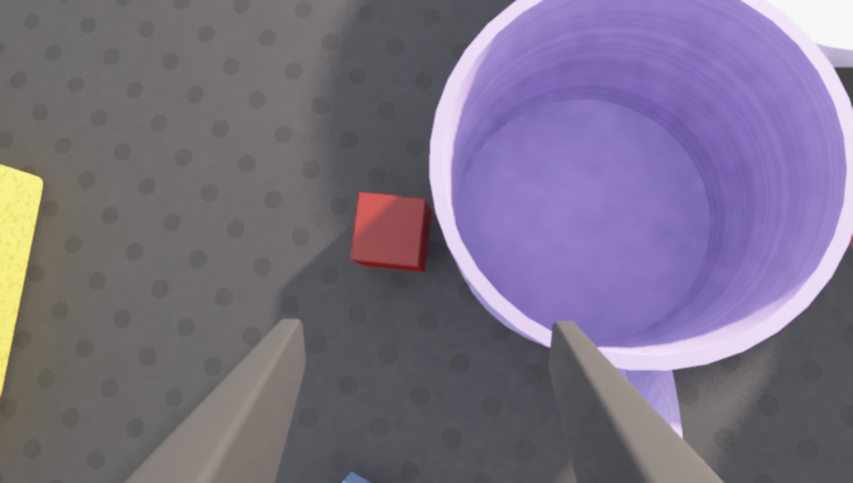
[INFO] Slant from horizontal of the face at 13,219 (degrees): 90
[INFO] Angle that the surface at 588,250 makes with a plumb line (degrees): 90
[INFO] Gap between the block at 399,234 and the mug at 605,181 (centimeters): 0.7
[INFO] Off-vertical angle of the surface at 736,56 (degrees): 0
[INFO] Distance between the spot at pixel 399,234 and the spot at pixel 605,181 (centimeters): 7.3
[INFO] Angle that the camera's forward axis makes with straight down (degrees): 10
